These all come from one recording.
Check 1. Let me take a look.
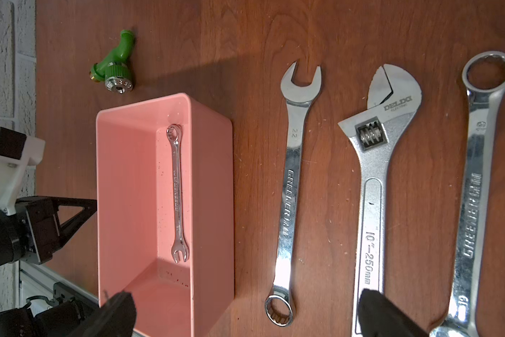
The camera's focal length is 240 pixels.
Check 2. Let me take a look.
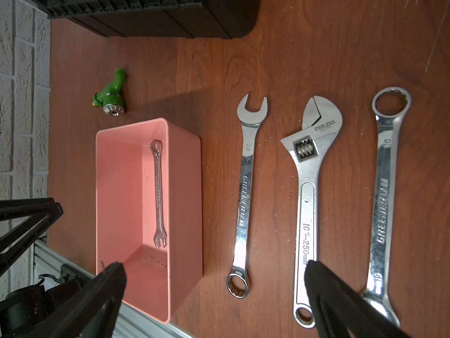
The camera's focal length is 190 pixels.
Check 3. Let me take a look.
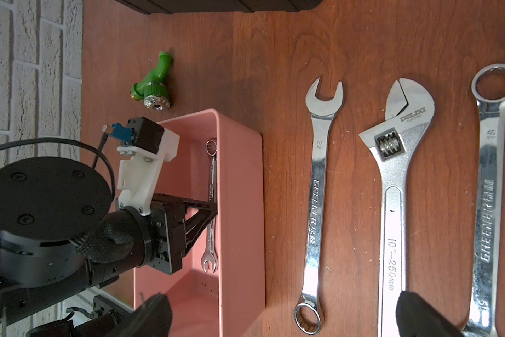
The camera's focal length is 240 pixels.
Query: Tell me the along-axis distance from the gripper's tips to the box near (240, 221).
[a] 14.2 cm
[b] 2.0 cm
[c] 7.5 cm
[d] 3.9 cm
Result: [a]
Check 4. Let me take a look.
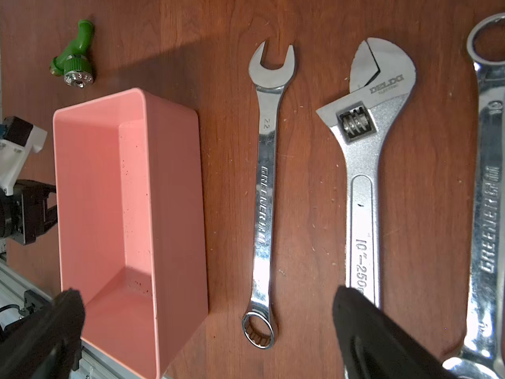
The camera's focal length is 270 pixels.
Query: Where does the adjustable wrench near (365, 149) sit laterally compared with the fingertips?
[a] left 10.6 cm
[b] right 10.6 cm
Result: [b]
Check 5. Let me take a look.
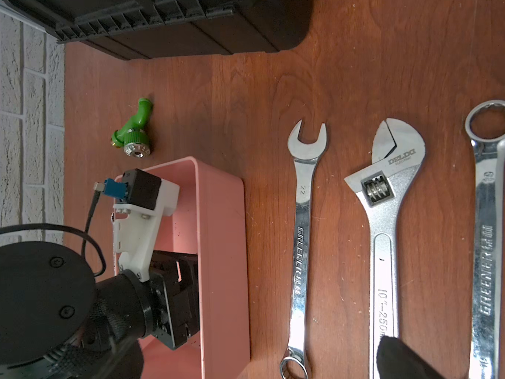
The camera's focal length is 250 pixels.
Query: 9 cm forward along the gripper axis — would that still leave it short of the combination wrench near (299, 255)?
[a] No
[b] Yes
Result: [b]
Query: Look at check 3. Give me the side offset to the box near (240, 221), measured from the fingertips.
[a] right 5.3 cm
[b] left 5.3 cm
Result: [b]
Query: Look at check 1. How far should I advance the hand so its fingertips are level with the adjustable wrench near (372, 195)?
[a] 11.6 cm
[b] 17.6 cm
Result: [a]
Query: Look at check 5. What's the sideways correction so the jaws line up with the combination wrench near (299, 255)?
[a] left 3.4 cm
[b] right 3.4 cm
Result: [b]
